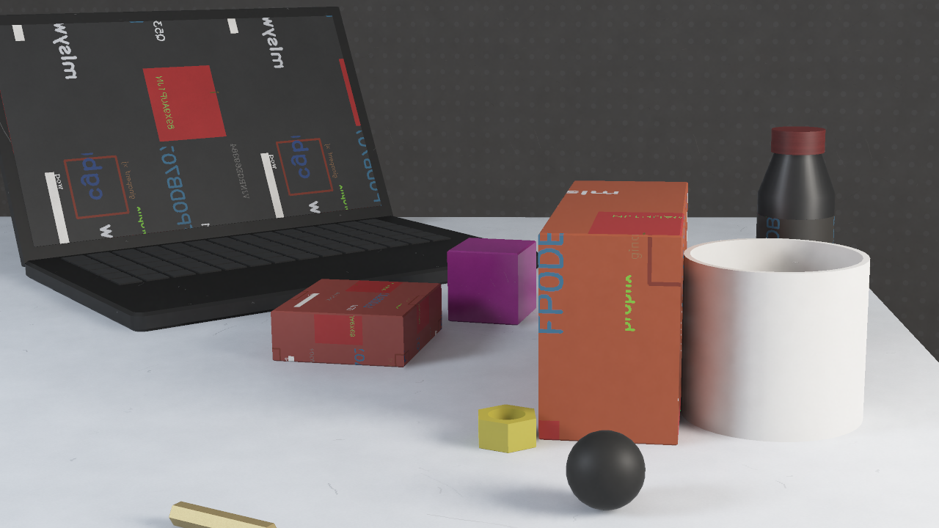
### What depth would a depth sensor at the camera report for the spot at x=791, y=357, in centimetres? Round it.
63cm

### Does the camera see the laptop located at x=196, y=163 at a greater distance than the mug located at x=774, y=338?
yep

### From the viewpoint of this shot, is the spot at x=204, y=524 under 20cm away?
nope

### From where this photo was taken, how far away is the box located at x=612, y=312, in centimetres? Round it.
62cm

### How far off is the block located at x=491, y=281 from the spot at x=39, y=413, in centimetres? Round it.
28cm

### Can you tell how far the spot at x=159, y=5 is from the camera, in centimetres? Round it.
346cm

